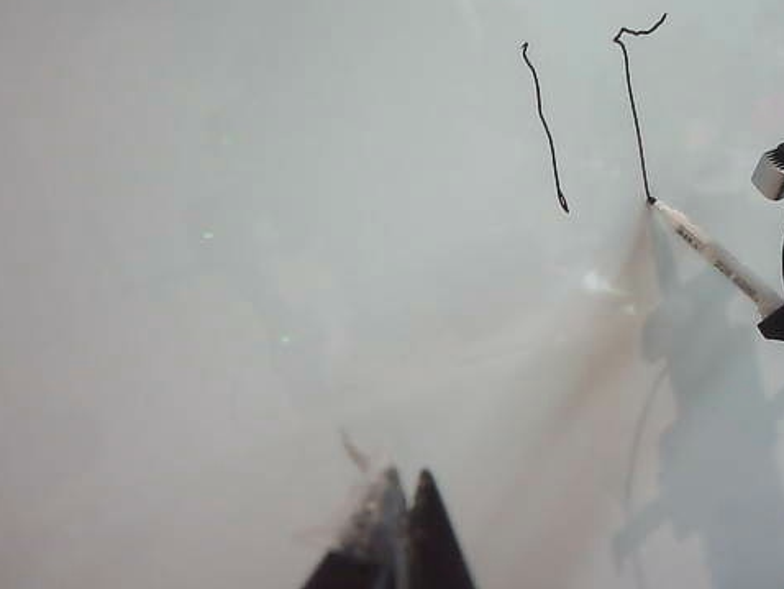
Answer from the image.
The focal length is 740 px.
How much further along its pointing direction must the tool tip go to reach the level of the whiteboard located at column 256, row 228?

It's 0.367 metres.

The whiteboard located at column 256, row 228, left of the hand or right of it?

Left!

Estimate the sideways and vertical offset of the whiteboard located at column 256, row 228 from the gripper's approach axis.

It's 0.144 metres left and 0.184 metres down.

